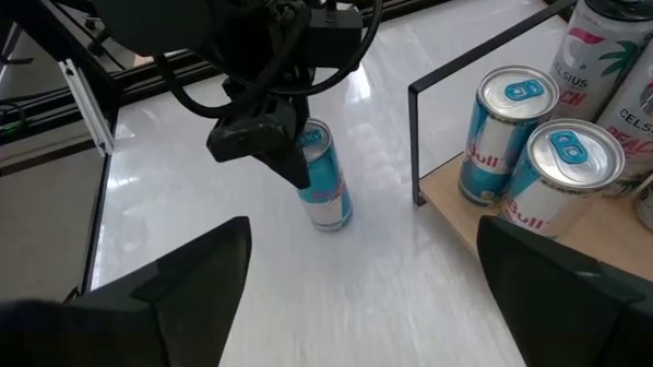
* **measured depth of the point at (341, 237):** 407 mm
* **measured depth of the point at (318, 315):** 368 mm
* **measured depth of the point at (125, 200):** 507 mm
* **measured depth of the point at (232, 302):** 90 mm
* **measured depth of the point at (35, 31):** 508 mm
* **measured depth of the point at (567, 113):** 306 mm
